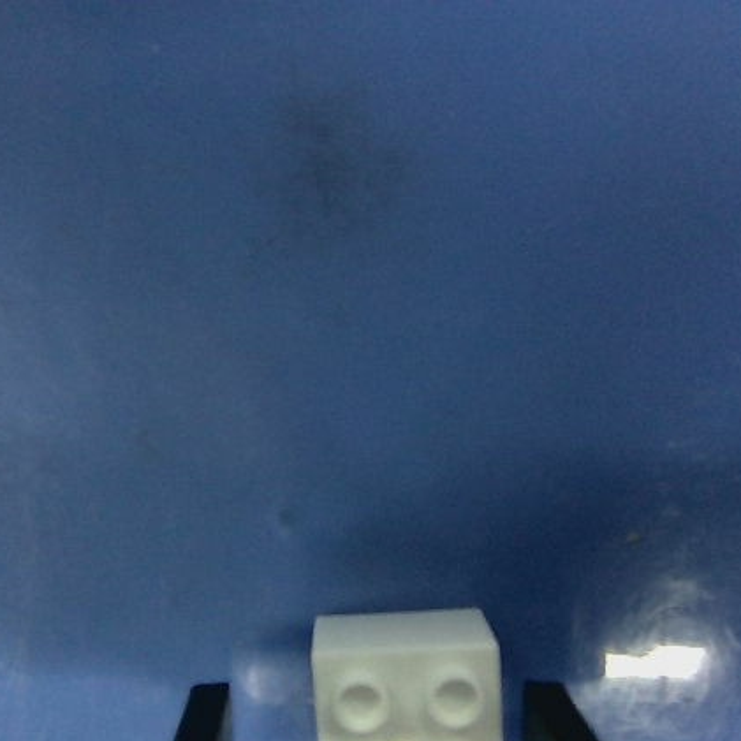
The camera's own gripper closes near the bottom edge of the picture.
**Fingertips to the white block near (405, 740): how far? Report lengths in centimetres. Number only.**
1.9

